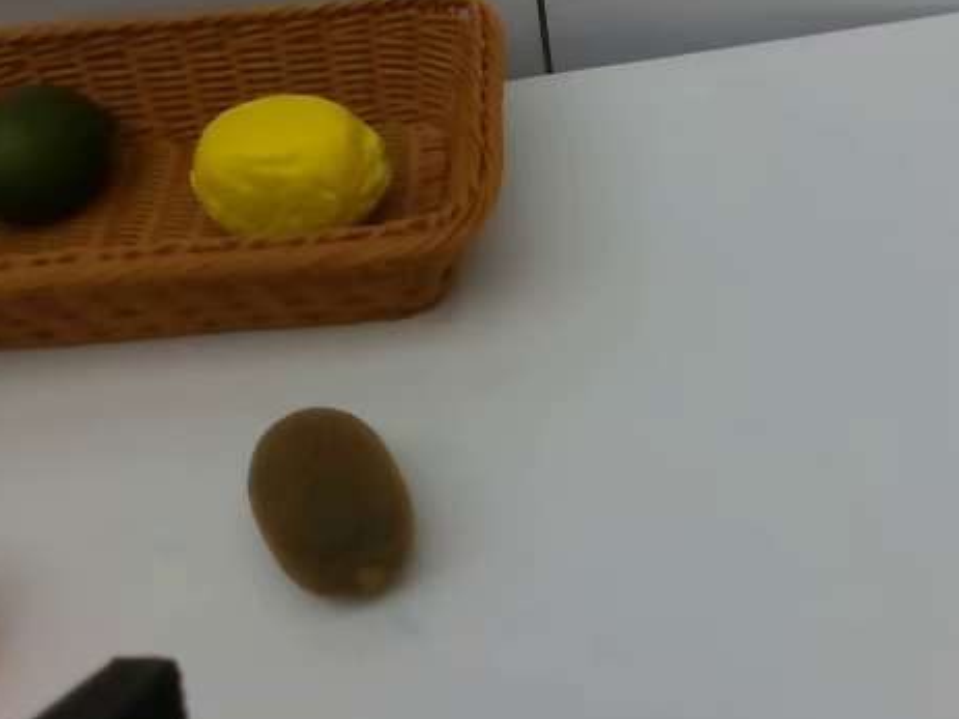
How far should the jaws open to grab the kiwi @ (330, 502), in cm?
5.3 cm
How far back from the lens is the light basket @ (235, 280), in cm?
50.3 cm
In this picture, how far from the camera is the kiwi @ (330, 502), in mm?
432 mm
